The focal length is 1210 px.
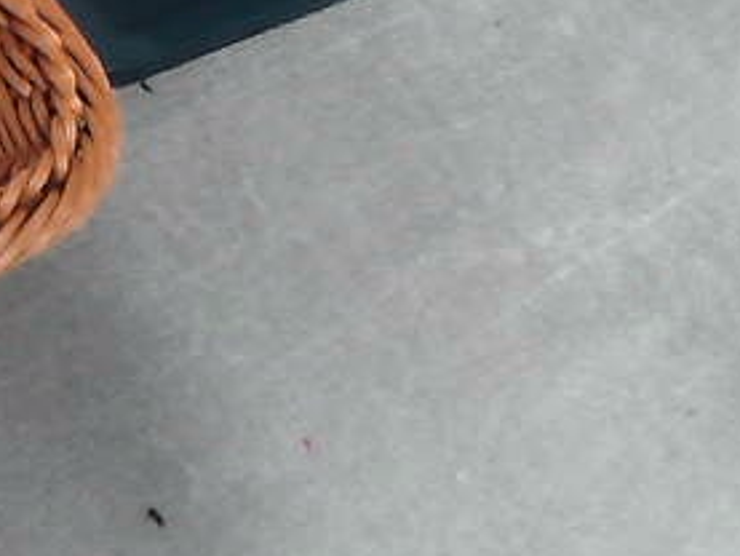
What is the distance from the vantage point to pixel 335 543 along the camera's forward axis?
32.2 centimetres

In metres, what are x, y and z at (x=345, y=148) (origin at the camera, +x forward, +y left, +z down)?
(0.371, 0.007, -0.039)

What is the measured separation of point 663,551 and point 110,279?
0.17 m

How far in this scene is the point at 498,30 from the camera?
0.41 metres

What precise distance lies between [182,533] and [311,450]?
4.0cm

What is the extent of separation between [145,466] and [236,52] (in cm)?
12.8

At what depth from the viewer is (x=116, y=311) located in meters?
0.33

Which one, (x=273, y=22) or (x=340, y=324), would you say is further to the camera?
(x=273, y=22)

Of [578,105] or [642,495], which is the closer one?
[642,495]

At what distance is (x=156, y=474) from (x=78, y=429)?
22 millimetres

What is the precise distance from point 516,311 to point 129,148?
0.12 metres

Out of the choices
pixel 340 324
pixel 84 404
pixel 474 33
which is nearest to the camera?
pixel 84 404

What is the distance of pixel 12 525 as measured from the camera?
0.30 metres

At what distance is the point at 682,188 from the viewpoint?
40.6 cm

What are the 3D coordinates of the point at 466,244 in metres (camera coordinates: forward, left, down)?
(0.370, -0.029, -0.010)

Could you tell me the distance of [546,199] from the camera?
386 millimetres

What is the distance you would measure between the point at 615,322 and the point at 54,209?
180 mm

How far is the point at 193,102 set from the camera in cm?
36.1

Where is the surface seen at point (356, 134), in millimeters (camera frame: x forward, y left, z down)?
(373, 4, -43)

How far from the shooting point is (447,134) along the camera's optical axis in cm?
38.4

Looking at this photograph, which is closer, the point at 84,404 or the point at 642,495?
the point at 84,404

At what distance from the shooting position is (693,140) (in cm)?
41.6

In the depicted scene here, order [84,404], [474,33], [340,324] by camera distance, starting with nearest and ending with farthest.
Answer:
[84,404] → [340,324] → [474,33]
